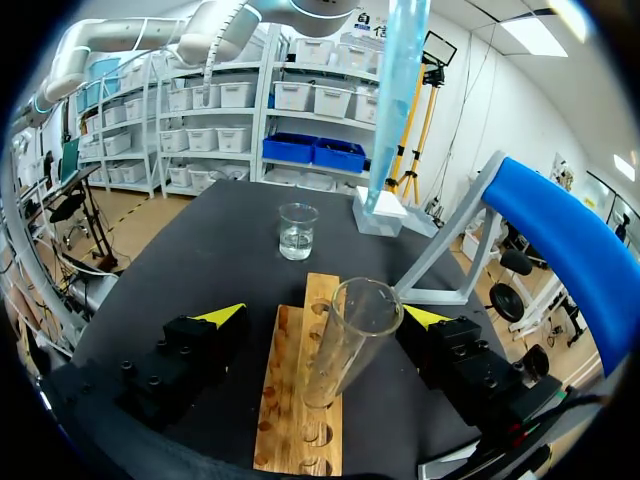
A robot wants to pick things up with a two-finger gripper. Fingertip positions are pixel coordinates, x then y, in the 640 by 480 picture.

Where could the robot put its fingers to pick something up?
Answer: [[271, 224], [321, 229]]

